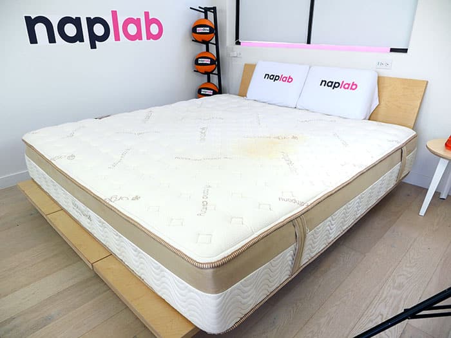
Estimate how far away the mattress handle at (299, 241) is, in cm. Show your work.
Endpoints: (299, 216), (297, 272)
Real size: about 23.2 cm
Size in pixels = sqrt((299 - 297)^2 + (272 - 216)^2) = 56 px
Focal length: about 310 px
Depth = focal length * real size / size in pixels = 310 * 23.2 / 56 = 128.4 cm
